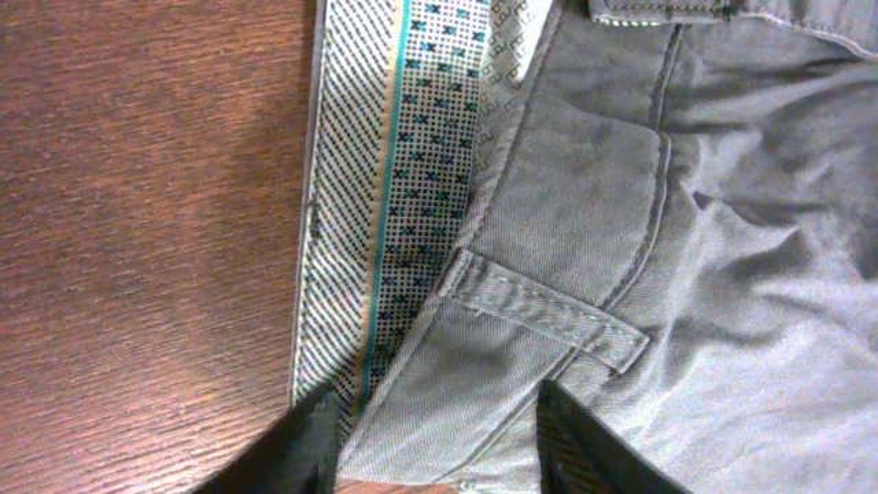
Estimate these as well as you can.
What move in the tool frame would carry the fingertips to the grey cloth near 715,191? right 3.6 in, up 1.0 in and forward 2.7 in
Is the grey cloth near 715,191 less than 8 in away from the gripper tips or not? yes
